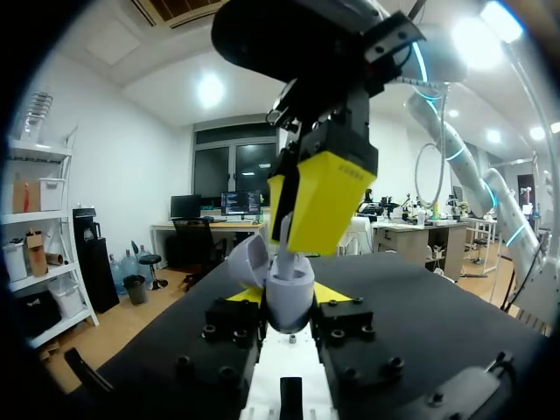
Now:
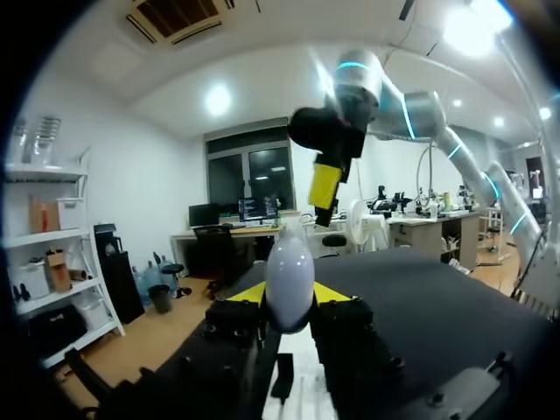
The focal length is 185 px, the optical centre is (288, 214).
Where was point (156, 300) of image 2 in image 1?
[131, 291]
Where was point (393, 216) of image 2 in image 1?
[378, 220]
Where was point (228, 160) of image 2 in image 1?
[215, 152]
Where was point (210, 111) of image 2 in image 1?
[201, 101]
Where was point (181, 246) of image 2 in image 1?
[160, 236]
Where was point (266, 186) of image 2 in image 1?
[251, 182]
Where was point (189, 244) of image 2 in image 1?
[168, 235]
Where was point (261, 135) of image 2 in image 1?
[251, 129]
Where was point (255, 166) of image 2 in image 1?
[242, 160]
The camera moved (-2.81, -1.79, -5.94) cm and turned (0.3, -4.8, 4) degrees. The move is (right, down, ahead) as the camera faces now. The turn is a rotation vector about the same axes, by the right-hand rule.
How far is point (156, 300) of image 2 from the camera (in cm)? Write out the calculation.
In image 1: (131, 291)
Lens distortion: too large to triangulate
Estimated depth ≈ 139.9 cm
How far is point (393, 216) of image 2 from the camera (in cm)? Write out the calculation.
In image 1: (378, 220)
Lens distortion: too large to triangulate
Estimated depth ≈ 171.6 cm
